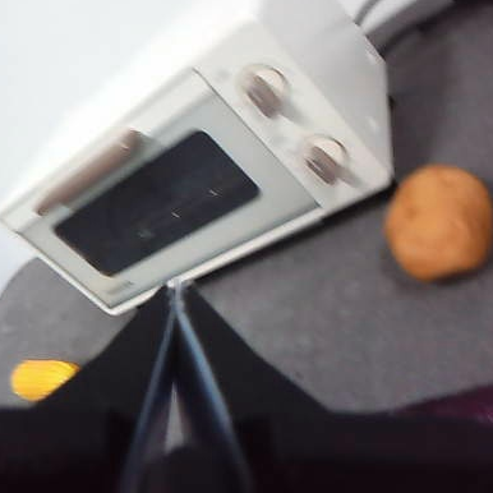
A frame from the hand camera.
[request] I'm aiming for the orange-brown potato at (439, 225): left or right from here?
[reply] Right
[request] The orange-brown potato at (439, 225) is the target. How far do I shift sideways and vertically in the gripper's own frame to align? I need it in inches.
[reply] Right by 6.5 inches, down by 3.3 inches
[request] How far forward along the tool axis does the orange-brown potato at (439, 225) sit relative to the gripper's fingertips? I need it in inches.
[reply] 8.5 inches
